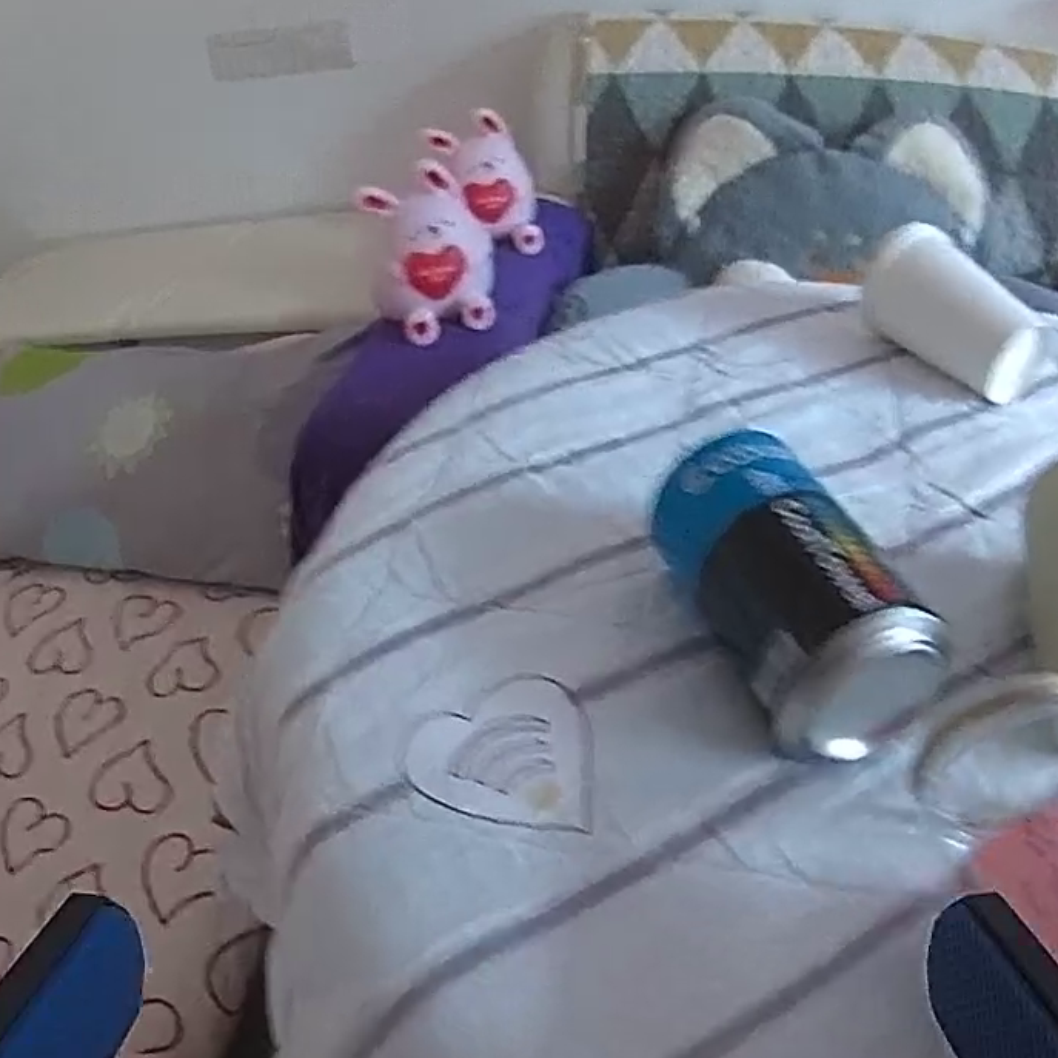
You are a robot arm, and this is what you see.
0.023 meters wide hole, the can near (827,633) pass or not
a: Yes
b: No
b

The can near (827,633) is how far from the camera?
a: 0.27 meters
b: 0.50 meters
a

